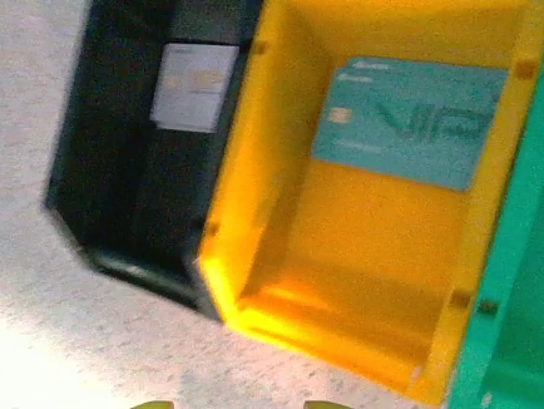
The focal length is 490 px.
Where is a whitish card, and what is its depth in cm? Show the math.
Pixel: (194, 85)
Edge pixels: (184, 130), (202, 44)
Size in pixels = √((202 - 184)² + (130 - 44)²) = 88 px
True size ≈ 5.8 cm
Depth = focal length · true size / size in pixels = 490 · 5.8 / 88 = 32.3 cm
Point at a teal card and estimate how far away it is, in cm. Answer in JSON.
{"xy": [411, 124], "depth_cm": 26.2}
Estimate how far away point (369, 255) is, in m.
0.275
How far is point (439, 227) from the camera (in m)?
0.258
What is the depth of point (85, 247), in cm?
32.4
